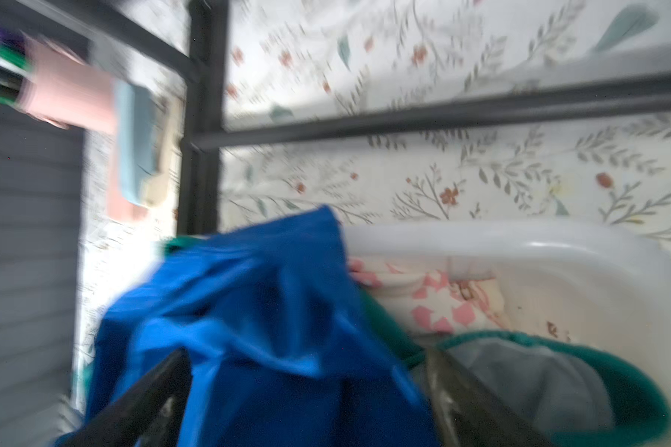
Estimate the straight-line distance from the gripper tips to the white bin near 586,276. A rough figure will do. Around 18 cm to the white bin near 586,276.
